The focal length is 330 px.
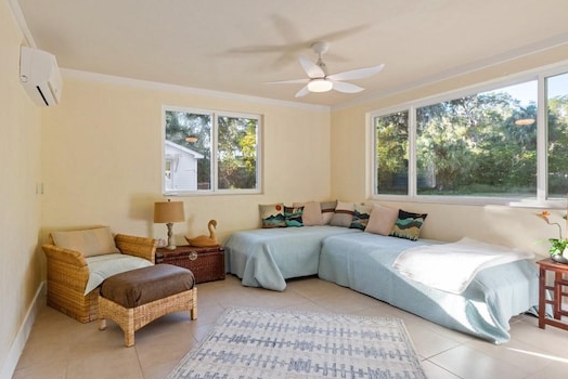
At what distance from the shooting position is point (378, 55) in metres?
3.30

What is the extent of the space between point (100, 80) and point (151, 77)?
556 millimetres

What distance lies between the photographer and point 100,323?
2.57 metres

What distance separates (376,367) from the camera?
2.07 m

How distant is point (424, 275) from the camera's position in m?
2.92

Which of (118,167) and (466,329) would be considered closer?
(466,329)

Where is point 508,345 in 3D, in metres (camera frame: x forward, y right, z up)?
(2.43, 1.61, -1.13)

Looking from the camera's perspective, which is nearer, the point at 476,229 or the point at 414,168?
the point at 476,229

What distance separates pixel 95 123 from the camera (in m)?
3.65

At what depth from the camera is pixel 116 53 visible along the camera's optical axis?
121 inches

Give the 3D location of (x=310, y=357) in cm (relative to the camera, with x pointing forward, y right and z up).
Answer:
(217, 17, -112)

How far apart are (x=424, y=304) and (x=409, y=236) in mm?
1168

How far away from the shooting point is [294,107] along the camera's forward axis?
5.15 metres

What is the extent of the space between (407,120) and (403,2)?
228cm

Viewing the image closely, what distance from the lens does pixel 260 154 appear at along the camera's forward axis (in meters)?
4.92

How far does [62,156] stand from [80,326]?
186 cm

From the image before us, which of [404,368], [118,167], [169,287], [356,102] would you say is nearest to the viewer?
[404,368]

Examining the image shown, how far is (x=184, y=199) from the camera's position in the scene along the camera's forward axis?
4222 mm

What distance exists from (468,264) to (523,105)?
1788 millimetres

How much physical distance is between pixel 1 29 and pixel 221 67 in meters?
1.94

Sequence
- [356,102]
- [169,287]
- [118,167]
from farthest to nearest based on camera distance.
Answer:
1. [356,102]
2. [118,167]
3. [169,287]

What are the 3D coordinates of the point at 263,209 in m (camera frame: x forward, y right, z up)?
(4.75, -0.30, -0.29)

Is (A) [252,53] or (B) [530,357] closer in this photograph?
(B) [530,357]
